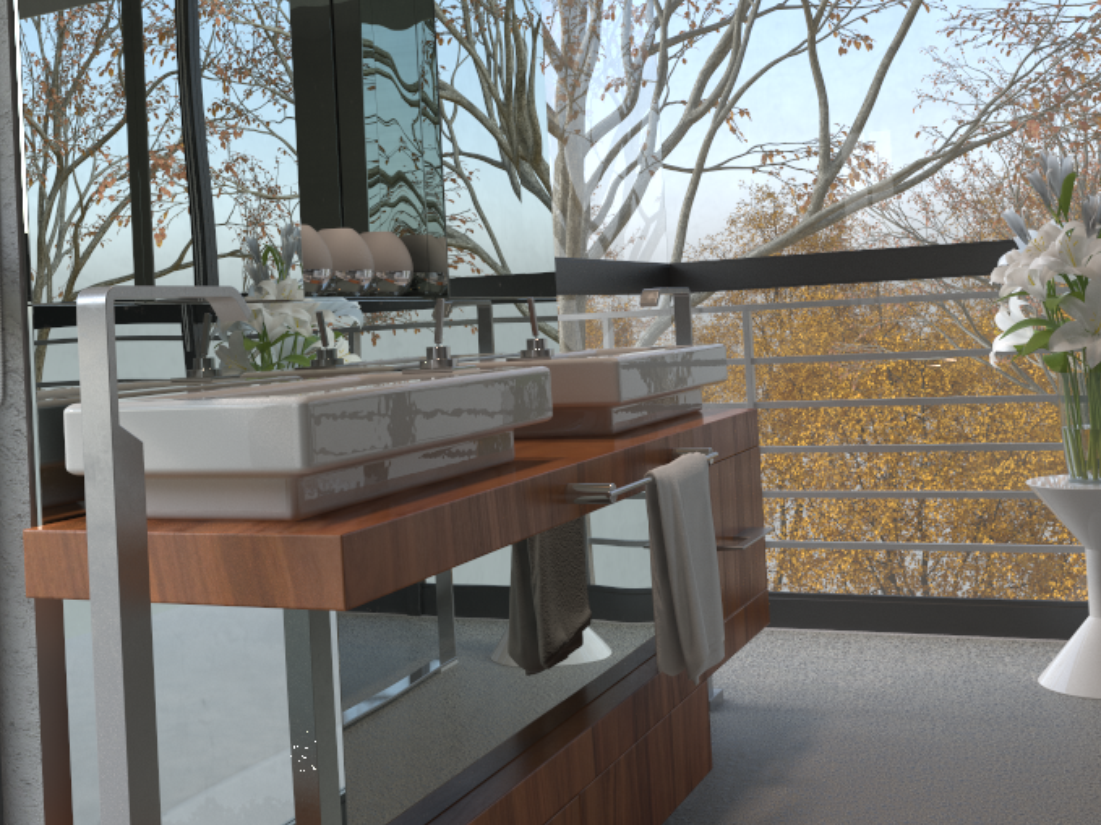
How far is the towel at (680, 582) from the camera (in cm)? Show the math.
Endpoints: (679, 456), (696, 683)
Real span ≈ 38.4 cm
Span in pixels = √((696 − 679)² + (683 − 456)²) = 228 px
Focal length ≈ 1440 px
Depth = focal length × real span ÷ span in pixels = 1440 × 38.4 ÷ 228 = 242.5 cm
